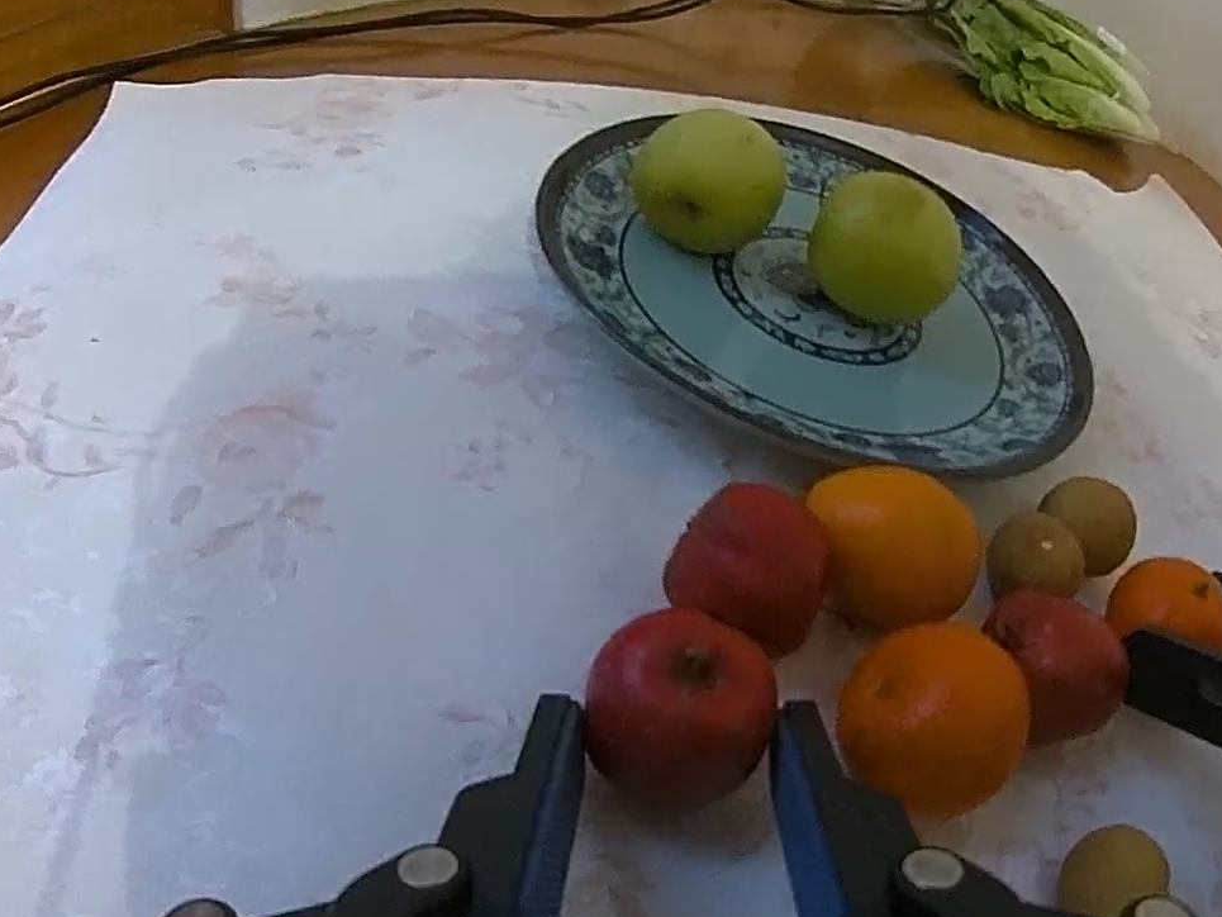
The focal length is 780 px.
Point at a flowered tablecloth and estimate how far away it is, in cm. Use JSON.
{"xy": [196, 543], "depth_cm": 13.8}
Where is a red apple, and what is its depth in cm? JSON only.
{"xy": [684, 723], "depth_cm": 10.9}
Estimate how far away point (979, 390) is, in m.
0.22
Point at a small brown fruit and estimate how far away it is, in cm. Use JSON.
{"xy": [1114, 873], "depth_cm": 12.0}
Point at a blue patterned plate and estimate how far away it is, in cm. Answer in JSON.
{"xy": [1020, 404], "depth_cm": 21.3}
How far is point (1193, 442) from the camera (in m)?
0.24
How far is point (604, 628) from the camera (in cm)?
14.9
